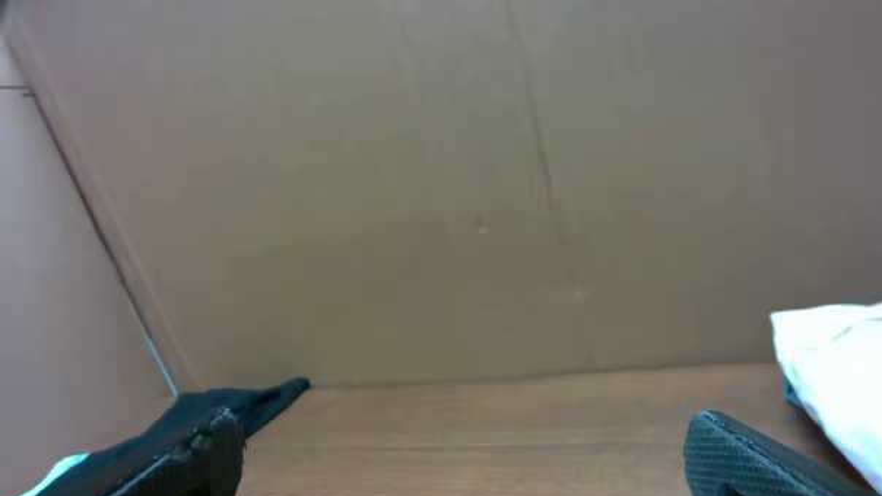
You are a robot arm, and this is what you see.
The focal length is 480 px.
<question>How far must I push the gripper forward so the fingertips line up with the white garment at column 869, row 381 in millimeters? Reply in plain English.</question>
<answer>To be level with the white garment at column 869, row 381, the gripper must still advance 219 mm.</answer>
<question>What direction, left or right, puts the gripper in line with the white garment at column 869, row 381? Reply in plain English.</question>
<answer>The side of the gripper that the white garment at column 869, row 381 is on is the right.</answer>
